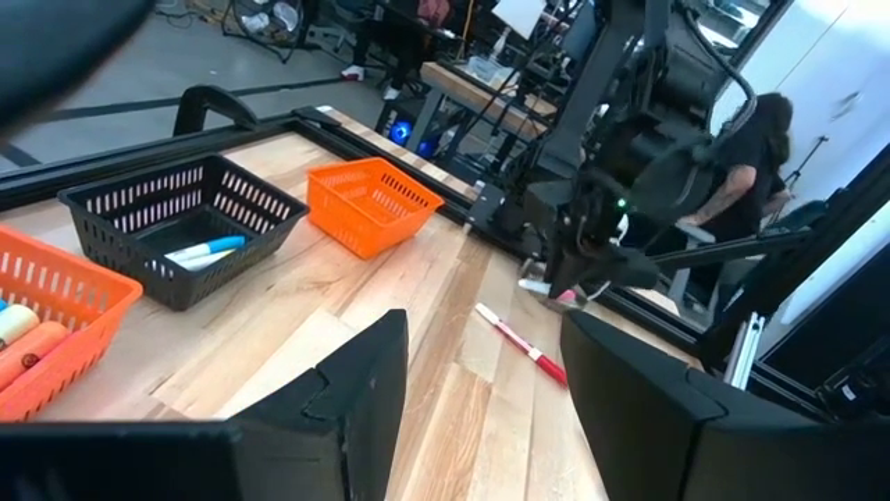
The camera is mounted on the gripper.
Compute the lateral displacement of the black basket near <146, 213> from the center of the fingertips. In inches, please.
left: 10.4 inches
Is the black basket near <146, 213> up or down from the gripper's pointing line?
down
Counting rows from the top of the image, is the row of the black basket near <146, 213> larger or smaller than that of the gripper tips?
smaller
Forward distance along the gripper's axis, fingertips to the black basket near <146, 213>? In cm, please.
26.7 centimetres
